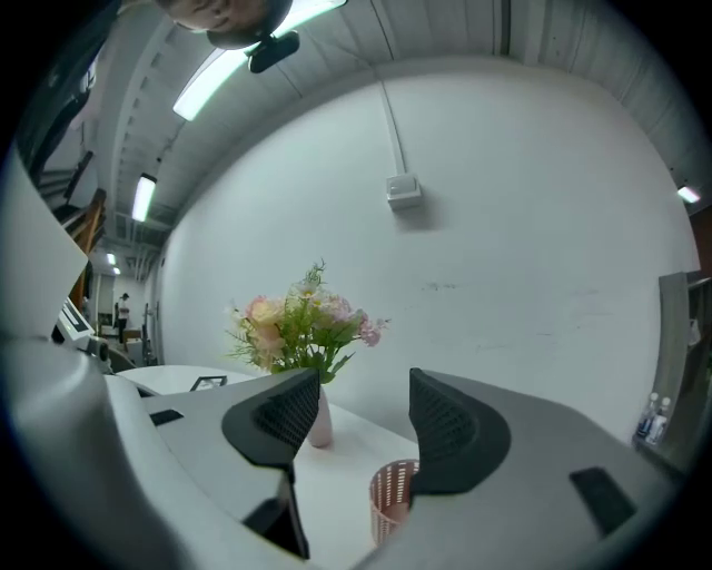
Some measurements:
Operator: Let me know the depth of point [454, 242]. Reply in plain English.
Robot: The distance between the lens and point [454, 242] is 38.1 cm.
Operator: How far back from the lens is point [413, 213]? Reply in plain English.
Robot: The distance between the lens and point [413, 213] is 42.8 cm.
Operator: I'd like the distance from the camera to point [353, 434]. Reply in plain English.
Robot: The z-distance from the camera to point [353, 434] is 30.4 cm.
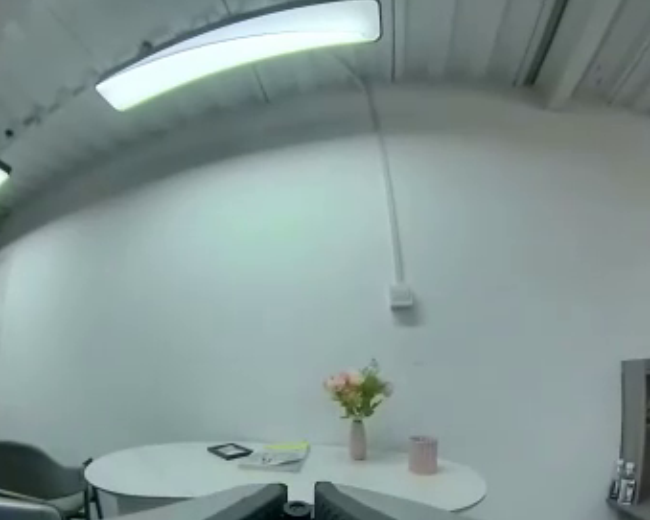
Operator: Let me know the depth of point [497, 223]. Reply in plain English.
Robot: The distance between the lens and point [497, 223] is 124.8 cm.
Operator: How far back from the lens is point [154, 198]? Reply in plain English.
Robot: The distance between the lens and point [154, 198] is 166.7 cm.
Operator: I'd like the distance from the camera to point [87, 162]. Reply in plain English.
Robot: The z-distance from the camera to point [87, 162] is 202.1 cm.
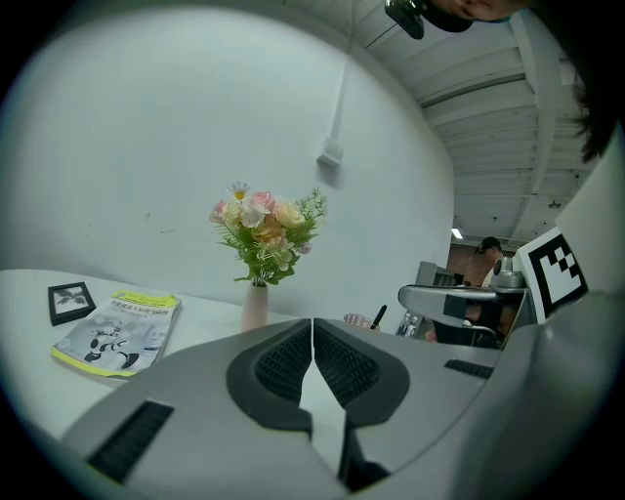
Operator: Let me know the depth of the pen holder at pixel [358, 320]. Reply in plain English.
Robot: The distance between the lens and the pen holder at pixel [358, 320] is 33.5 cm.
Operator: How far back from the lens is point [350, 165]? Reply in plain English.
Robot: The distance between the lens and point [350, 165] is 58.5 cm.
Operator: I'd like the distance from the camera to point [234, 276]. Reply in plain English.
Robot: The z-distance from the camera to point [234, 276] is 44.0 cm.
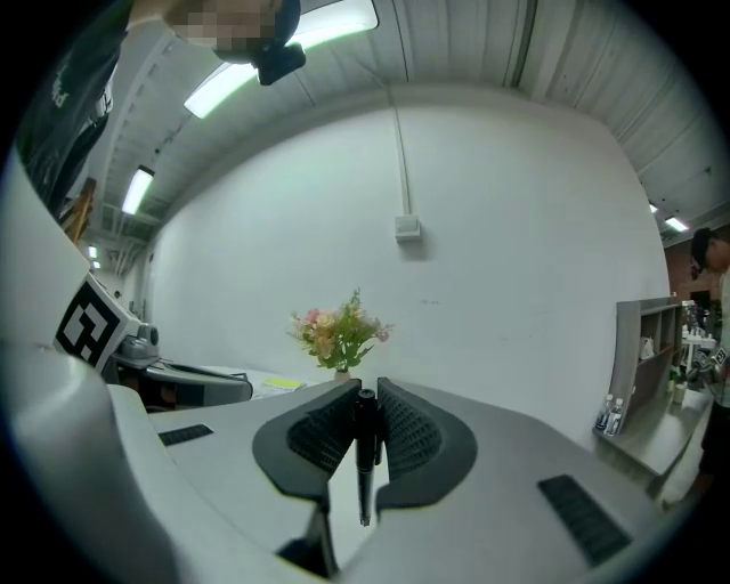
Operator: Let me know the depth of point [370, 374]. Reply in plain English.
Robot: The distance between the lens and point [370, 374] is 60.2 cm.
Operator: How far back from the lens is point [261, 237]? Reply in plain English.
Robot: The distance between the lens and point [261, 237] is 82.6 cm.
Operator: I'd like the distance from the camera to point [380, 145]. Reply in plain English.
Robot: The z-distance from the camera to point [380, 145] is 70.6 cm.
